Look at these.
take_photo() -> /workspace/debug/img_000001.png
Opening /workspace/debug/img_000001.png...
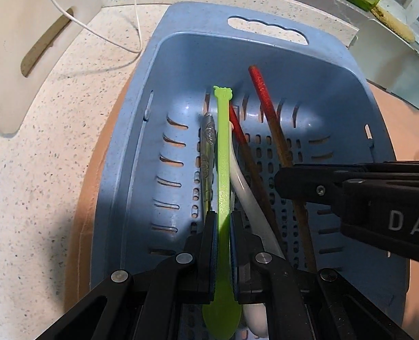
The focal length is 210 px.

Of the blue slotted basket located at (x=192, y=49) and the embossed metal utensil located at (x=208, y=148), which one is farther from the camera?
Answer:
the embossed metal utensil
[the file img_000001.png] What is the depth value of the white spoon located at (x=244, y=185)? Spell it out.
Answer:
six inches
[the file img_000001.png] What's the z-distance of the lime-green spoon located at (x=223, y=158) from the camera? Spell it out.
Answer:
five inches
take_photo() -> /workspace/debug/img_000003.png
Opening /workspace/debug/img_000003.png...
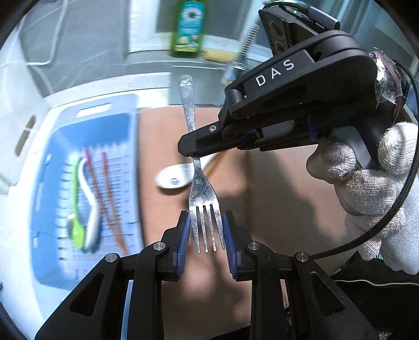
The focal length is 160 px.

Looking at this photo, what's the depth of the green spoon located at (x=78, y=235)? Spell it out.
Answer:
seven inches
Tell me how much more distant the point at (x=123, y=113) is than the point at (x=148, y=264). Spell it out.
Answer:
seven inches
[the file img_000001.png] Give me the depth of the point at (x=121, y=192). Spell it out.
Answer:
four inches
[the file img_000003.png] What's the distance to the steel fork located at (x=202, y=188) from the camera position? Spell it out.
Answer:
five inches
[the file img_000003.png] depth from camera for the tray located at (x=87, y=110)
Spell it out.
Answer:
nine inches
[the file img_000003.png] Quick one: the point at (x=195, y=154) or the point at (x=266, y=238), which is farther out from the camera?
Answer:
the point at (x=266, y=238)
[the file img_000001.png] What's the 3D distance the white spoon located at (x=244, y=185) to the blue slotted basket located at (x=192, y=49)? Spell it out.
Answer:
four inches
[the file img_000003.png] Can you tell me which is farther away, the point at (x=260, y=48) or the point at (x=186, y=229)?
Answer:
the point at (x=260, y=48)
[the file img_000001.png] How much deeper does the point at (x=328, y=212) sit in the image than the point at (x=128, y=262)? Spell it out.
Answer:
three inches
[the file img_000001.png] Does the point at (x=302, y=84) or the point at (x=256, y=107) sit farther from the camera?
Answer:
the point at (x=256, y=107)
